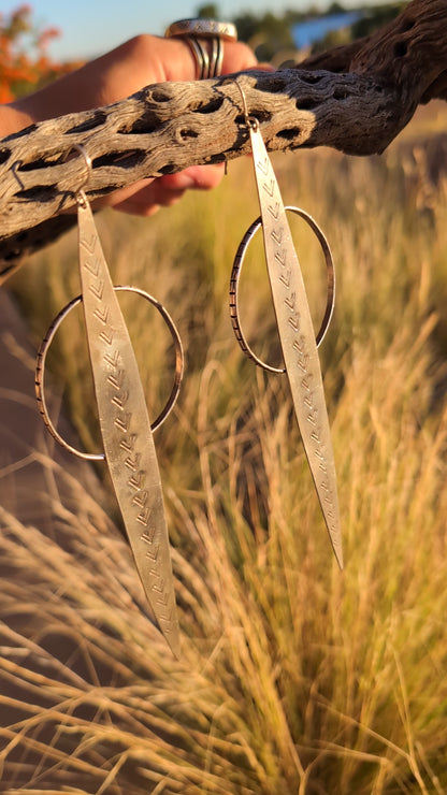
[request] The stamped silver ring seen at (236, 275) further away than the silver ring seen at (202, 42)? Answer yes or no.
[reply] no
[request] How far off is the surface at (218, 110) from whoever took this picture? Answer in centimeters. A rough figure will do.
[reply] The camera sees the surface at (218, 110) at a depth of 24 cm.
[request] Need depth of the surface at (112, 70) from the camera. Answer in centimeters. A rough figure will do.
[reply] The surface at (112, 70) lies at roughly 35 cm from the camera.
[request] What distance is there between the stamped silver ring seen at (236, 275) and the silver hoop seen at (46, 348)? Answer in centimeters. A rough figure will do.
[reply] A string stretched from the stamped silver ring seen at (236, 275) to the silver hoop seen at (46, 348) would measure 4 cm.
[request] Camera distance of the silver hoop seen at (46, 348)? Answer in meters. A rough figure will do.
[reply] Seen from the camera, the silver hoop seen at (46, 348) lies at a depth of 0.23 m.
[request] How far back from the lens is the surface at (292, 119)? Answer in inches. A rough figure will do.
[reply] The surface at (292, 119) has a depth from the camera of 10 in.
